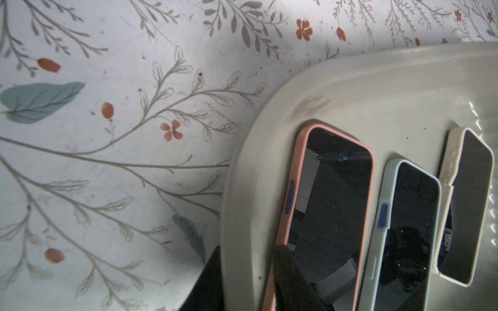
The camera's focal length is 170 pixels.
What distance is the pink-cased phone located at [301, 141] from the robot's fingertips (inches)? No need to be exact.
3 in, roughly.

